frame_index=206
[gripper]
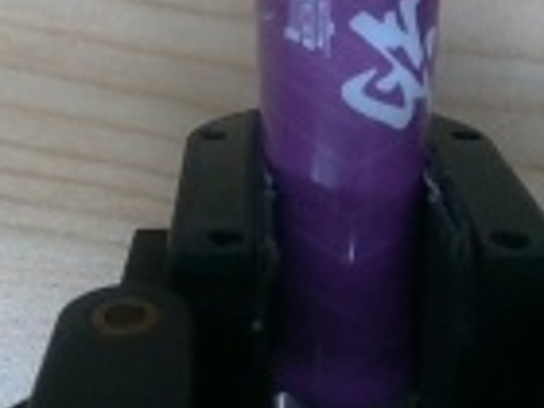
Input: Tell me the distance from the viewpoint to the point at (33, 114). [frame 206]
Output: 13.1 centimeters
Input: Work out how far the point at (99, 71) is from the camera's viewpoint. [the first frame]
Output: 13.1 centimeters
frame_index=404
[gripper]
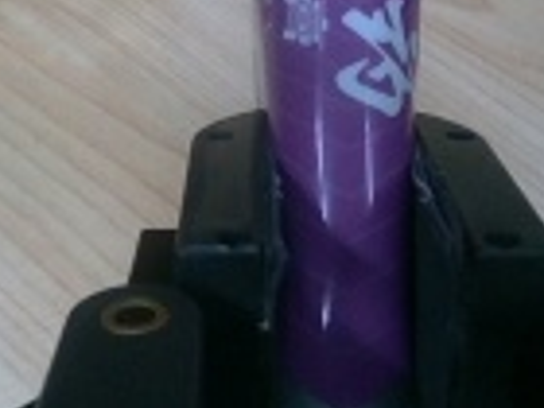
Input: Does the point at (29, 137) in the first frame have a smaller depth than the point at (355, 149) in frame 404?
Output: no
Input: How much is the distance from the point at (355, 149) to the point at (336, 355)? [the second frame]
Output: 2.1 centimeters
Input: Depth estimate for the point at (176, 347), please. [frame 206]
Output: 6.9 centimeters
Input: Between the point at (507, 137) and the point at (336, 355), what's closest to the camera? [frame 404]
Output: the point at (336, 355)
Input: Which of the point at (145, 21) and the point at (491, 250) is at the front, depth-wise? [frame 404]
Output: the point at (491, 250)
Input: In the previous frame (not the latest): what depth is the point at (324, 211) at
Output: 8.5 centimeters
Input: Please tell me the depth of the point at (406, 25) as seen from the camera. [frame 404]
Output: 8.1 centimeters
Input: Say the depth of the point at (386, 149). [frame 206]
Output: 8.3 centimeters
